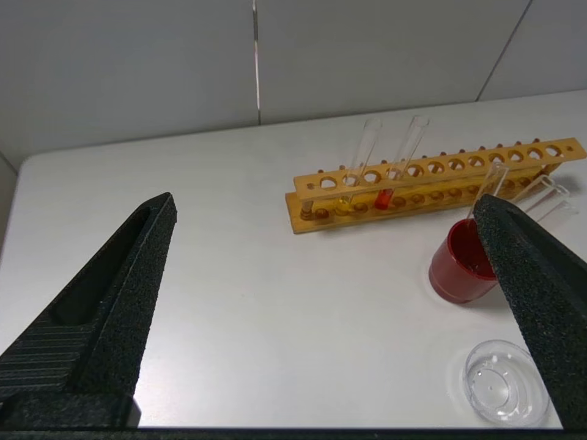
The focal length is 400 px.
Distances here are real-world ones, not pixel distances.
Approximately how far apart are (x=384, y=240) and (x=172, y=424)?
34.6cm

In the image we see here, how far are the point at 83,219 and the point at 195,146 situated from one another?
0.199 m

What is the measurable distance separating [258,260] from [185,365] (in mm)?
158

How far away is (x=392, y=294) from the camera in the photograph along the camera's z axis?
510mm

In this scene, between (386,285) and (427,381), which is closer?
(427,381)

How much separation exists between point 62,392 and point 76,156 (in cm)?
64.8

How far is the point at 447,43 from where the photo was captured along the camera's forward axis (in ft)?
1.962

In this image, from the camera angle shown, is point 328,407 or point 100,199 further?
point 100,199

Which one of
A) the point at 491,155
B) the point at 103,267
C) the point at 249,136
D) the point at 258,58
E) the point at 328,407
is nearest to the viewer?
the point at 103,267

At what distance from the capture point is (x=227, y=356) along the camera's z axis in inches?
18.25

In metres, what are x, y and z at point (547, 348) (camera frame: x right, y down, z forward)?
(0.057, 0.029, 0.088)

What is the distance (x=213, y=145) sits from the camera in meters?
0.637

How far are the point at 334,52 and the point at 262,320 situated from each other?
0.397m

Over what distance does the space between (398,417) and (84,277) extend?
1.427ft

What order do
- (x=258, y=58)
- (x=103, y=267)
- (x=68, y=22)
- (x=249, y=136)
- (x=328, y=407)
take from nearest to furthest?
1. (x=103, y=267)
2. (x=328, y=407)
3. (x=68, y=22)
4. (x=258, y=58)
5. (x=249, y=136)

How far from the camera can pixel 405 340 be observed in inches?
18.84

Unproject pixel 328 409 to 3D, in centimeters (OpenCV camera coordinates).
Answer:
(3.8, 21.0, 43.6)

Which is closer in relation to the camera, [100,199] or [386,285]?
[386,285]

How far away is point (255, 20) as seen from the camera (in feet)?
1.705

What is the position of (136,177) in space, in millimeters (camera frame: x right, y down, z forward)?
(-239, -65, 599)

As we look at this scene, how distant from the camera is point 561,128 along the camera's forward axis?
67.5 centimetres

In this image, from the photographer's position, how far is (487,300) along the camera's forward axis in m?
0.509

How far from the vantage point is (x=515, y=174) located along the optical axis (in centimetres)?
56.0
